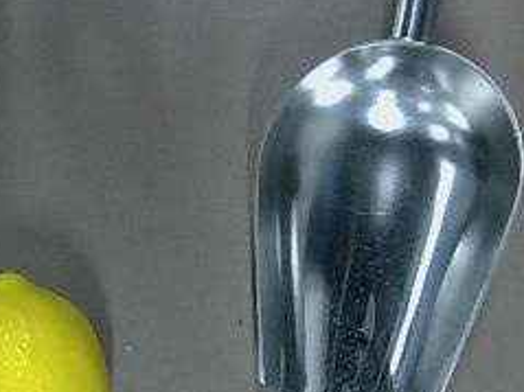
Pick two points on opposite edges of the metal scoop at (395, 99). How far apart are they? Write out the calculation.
Physical size ≈ 7.9 cm
Opposite edges: (283, 99), (505, 99)
Size in pixels = 505 - 283 = 222 px
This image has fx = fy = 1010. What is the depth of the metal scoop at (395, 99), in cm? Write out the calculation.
Depth = focal length * physical size / size in pixels = 1010 * 7.9 / 222 = 35.9 cm
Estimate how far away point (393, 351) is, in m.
0.388
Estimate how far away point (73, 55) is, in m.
0.406
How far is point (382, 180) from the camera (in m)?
0.375
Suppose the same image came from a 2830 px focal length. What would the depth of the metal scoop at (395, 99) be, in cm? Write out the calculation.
Depth = focal length * physical size / size in pixels = 2830 * 7.9 / 222 = 100.7 cm
